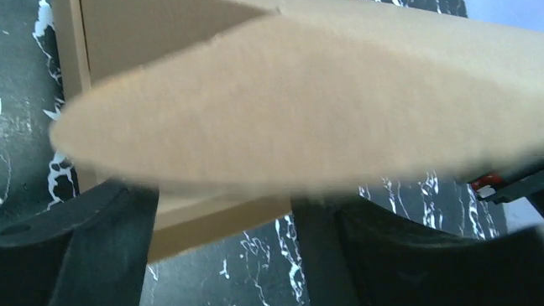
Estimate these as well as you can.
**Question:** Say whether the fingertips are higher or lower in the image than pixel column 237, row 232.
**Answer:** higher

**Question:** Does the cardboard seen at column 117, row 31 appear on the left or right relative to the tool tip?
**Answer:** left

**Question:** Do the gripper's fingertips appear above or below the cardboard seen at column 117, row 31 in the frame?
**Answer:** below

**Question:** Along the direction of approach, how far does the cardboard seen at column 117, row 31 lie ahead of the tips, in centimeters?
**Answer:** about 4.9 centimeters

